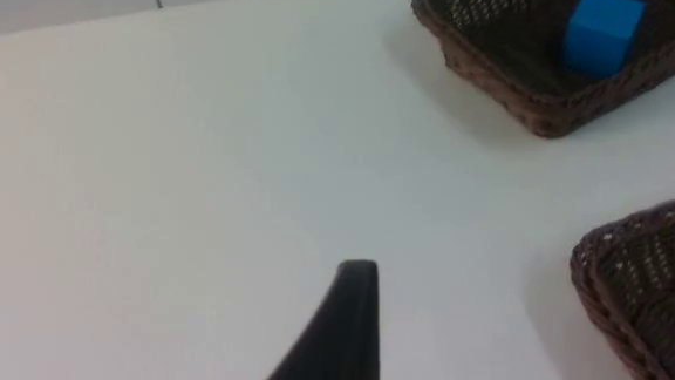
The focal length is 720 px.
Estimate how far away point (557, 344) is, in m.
0.468
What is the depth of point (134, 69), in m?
0.680
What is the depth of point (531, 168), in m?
0.571
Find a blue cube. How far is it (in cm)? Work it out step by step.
Location: (602, 25)
Edges: (569, 20), (629, 43)
Size in pixels = √((629 - 569)² + (43 - 20)²) = 64 px
Physical size ≈ 5.0 cm
Depth = focal length · physical size / size in pixels = 720 · 5.0 / 64 = 56.2 cm
